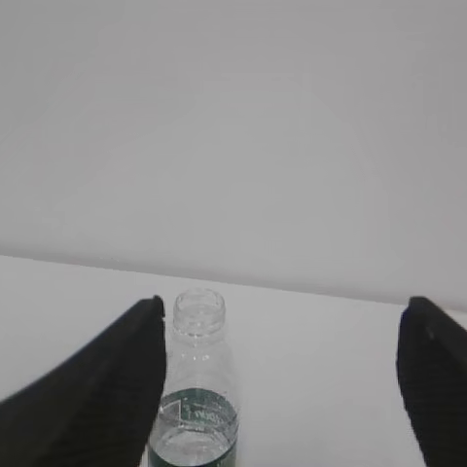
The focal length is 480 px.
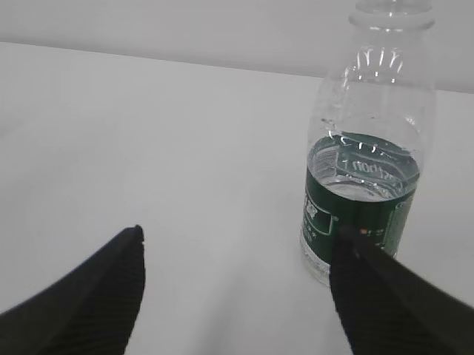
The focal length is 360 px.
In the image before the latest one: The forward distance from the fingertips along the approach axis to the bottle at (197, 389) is 11.6 cm.
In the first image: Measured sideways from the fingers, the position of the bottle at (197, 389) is 4.7 cm to the left.
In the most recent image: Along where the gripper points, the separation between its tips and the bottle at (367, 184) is 5.5 cm.
